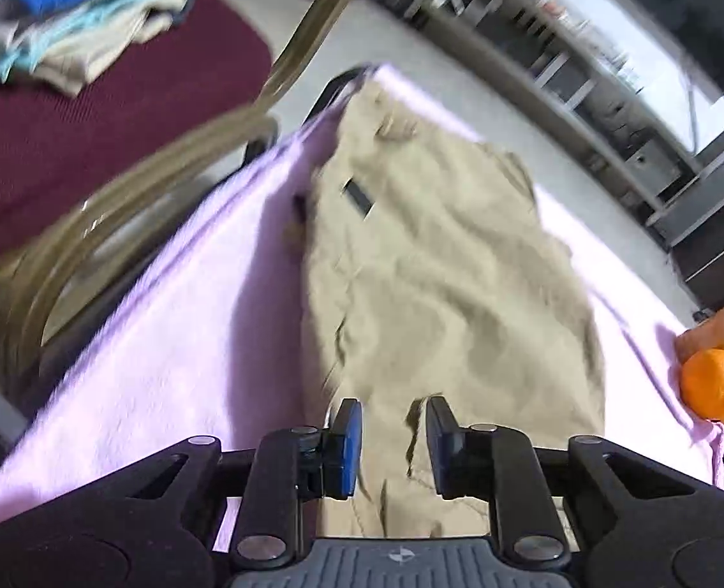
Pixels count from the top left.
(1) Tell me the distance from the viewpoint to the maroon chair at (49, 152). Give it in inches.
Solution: 7.5 inches
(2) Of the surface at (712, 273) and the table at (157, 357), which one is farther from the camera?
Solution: the surface at (712, 273)
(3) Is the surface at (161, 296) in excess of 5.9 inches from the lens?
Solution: yes
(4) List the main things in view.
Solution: Beige garment, lilac cloth, maroon chair, folded fabrics, orange round object, black gripper
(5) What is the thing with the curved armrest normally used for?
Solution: It is used for sitting on.
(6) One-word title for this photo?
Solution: Laundry
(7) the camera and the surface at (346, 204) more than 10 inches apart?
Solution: yes
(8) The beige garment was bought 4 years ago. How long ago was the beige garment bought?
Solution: 4 years ago
